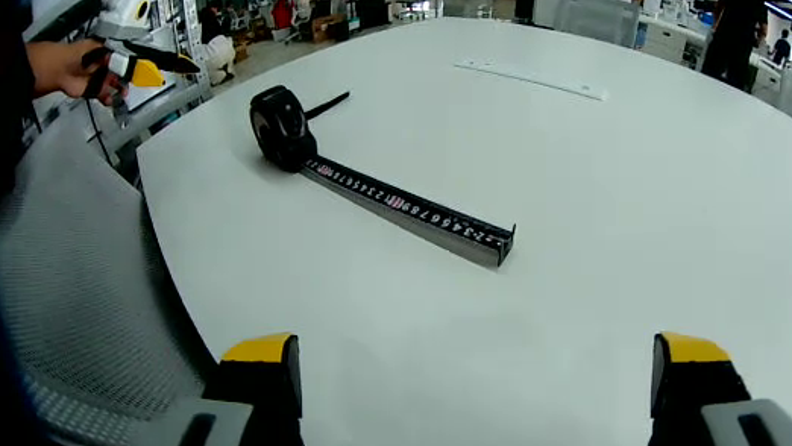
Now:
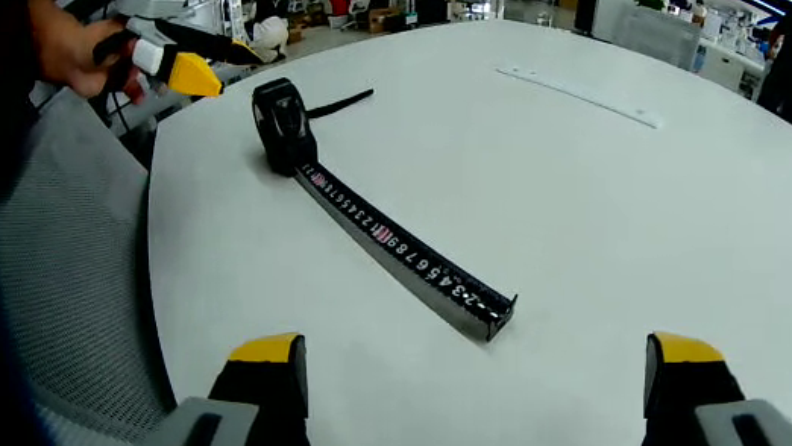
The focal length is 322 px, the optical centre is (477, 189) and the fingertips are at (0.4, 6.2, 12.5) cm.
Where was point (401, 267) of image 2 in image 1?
[418, 224]
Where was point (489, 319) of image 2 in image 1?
[497, 248]
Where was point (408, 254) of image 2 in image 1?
[422, 212]
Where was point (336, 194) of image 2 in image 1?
[345, 179]
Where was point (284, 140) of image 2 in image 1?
[287, 140]
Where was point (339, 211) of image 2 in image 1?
[352, 191]
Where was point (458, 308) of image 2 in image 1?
[472, 244]
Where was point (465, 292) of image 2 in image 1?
[474, 231]
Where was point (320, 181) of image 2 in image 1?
[327, 171]
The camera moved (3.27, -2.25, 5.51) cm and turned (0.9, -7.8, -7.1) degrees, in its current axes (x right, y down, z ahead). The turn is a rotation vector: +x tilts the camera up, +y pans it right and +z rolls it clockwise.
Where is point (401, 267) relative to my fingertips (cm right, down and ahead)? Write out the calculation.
In image 1: (418, 224)
Lens distortion: small
With the camera's turn undone = (418, 224) rotated by (-0.9, 7.8, 7.1) degrees = (458, 224)
Shift in x = 458 - 401 = 57 px
Pixels from centre = 458 - 477 = -19 px
Depth = (focal length * move right - pixels from centre * move ahead) / shift = (322 * 3.27 - (-19) * 5.51) / 57 = (1052.94 - (-104.69)) / 57 = 1157.63 / 57 = 20.3 cm
Right of the camera ≈ -5.1 cm
Down from the camera ≈ 5.2 cm
From the fingertips = (right, down, depth) - fingertips = (-5.1, 5.2, 20.3) - (0.4, 6.2, 12.5) = (-5.5, -1.0, 7.8) cm
Is that point where the fingertips would close? no
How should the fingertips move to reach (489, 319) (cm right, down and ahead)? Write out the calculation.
In image 1: (497, 248)
Lens distortion: too large to triangulate
Depth ≈ 16.4 cm
Right of the camera ≈ 0.6 cm
Down from the camera ≈ 7.0 cm
From the fingertips = (right, down, depth) - fingertips = (0.6, 7.0, 16.4) - (0.4, 6.2, 12.5) = (0.2, 0.8, 3.9) cm
Is that point where the fingertips would close? no
